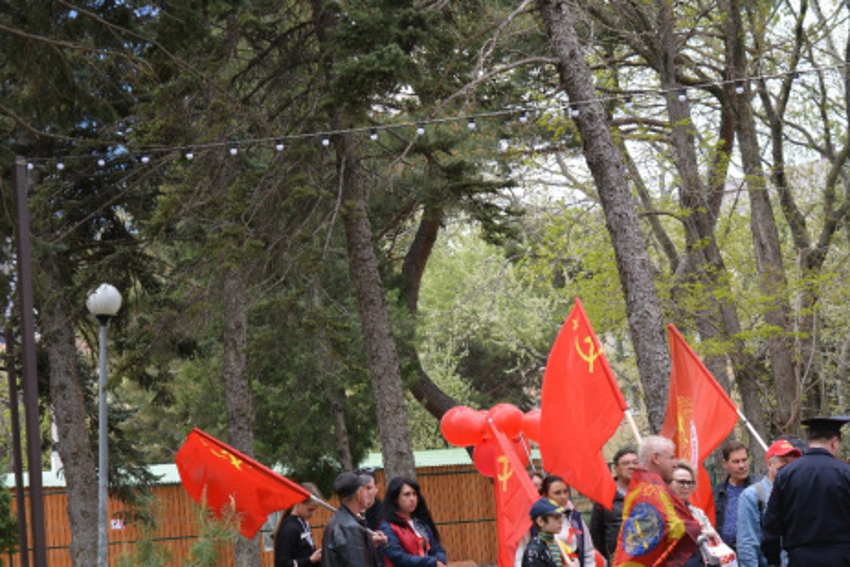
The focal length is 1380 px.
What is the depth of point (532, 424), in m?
14.984
